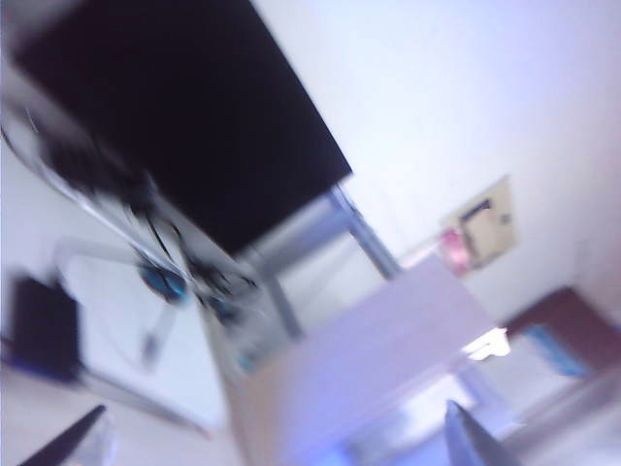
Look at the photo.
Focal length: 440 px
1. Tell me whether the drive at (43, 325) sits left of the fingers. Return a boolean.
True
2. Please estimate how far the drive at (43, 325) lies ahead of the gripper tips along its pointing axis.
27.0 cm
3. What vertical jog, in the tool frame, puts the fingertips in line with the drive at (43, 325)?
Down by 21.0 cm
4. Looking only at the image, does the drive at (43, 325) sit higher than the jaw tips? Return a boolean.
True
